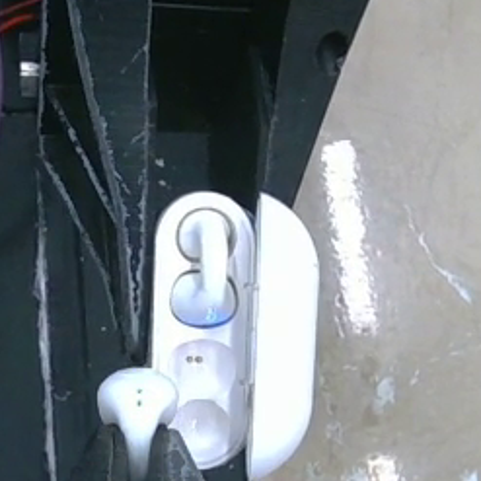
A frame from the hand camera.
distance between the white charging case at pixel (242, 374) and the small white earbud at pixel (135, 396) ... 46 mm
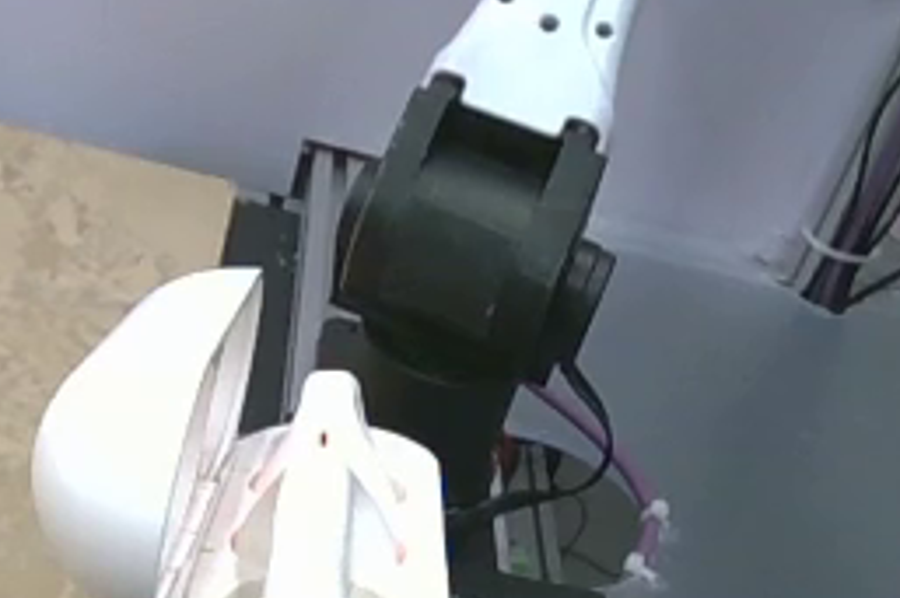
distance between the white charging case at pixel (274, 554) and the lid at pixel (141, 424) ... 16 mm
